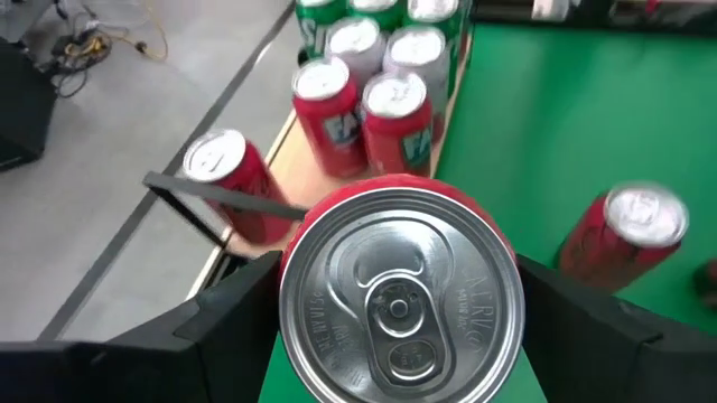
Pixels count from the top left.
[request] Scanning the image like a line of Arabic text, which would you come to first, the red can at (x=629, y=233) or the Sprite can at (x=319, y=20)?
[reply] the red can
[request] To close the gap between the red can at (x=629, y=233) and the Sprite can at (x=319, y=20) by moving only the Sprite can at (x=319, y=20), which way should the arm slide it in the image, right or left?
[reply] right
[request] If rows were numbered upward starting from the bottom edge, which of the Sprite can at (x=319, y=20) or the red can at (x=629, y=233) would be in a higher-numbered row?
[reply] the Sprite can
